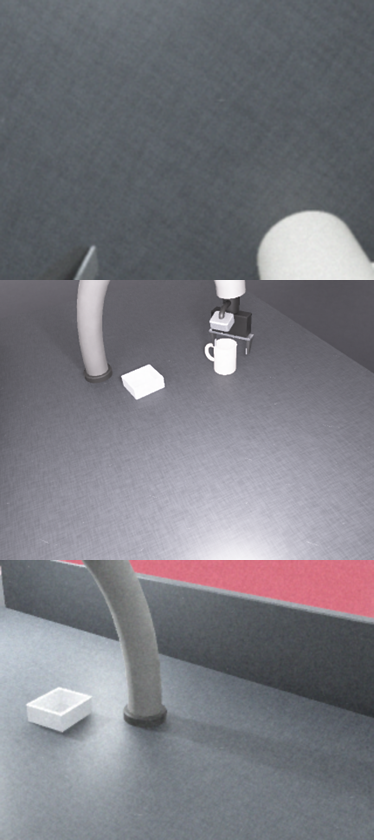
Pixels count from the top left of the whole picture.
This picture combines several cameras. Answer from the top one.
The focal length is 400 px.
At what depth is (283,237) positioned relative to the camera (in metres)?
0.23

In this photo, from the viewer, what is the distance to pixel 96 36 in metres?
0.22

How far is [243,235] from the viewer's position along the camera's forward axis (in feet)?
0.81

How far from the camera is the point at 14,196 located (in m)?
0.25

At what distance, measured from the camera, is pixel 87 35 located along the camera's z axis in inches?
8.81

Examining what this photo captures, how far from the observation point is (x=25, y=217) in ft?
0.84

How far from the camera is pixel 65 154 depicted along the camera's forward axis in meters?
0.24

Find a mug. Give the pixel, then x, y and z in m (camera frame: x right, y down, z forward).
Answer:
(320,271), at (0.064, 0.064, 0.177)
